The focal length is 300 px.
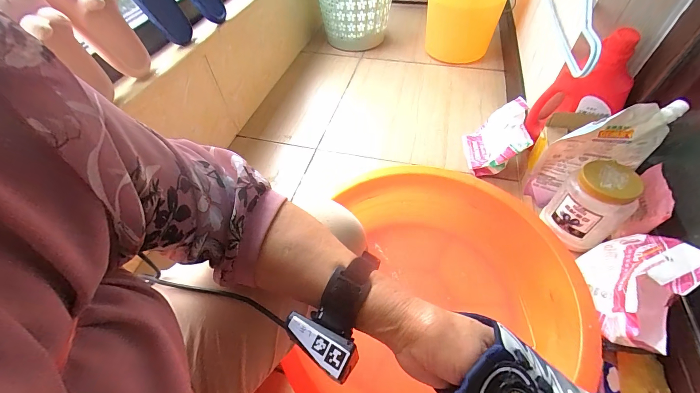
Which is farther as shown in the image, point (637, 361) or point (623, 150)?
point (623, 150)

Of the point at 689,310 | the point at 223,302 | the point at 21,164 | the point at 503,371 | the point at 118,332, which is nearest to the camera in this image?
the point at 21,164

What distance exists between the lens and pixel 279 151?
1012 millimetres

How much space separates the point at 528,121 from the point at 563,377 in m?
0.721

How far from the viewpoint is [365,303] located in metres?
0.265

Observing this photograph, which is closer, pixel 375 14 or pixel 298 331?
pixel 298 331

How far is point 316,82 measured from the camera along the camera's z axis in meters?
1.409

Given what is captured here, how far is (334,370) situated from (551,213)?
0.606 metres

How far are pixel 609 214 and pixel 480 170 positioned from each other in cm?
32.2

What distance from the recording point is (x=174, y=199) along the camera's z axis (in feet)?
0.762

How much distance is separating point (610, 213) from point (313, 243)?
1.872 feet

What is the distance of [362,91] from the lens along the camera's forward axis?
121.6 centimetres

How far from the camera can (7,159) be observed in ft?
0.459

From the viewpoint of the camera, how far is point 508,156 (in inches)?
30.20

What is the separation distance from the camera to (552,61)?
79.8cm

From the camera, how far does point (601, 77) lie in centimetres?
64.2

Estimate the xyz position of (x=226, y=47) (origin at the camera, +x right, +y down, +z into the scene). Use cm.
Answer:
(-37.3, -45.1, 91.7)

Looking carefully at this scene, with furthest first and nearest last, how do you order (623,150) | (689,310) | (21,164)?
(623,150), (689,310), (21,164)

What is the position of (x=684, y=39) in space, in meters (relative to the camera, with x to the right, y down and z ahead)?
(0.646, -0.305, 0.587)

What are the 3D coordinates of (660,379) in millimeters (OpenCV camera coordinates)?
(481, 284, 471)

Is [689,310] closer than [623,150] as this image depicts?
Yes

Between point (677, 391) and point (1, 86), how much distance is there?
2.623 feet

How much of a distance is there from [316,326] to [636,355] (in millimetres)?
561
